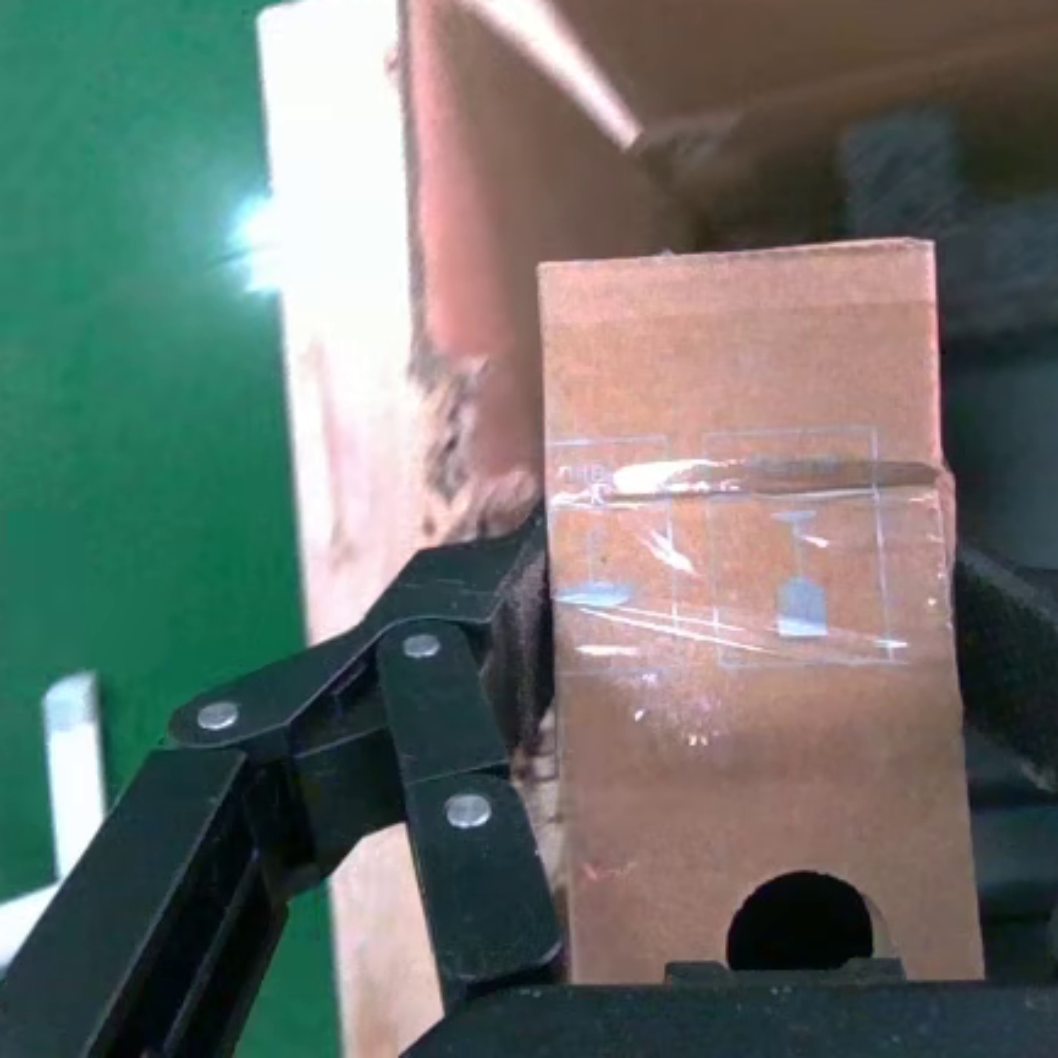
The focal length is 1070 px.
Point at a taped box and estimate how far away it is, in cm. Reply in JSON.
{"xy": [753, 861], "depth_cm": 13.7}
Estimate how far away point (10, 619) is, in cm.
53.6
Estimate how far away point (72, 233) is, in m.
0.52
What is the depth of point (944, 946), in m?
0.13
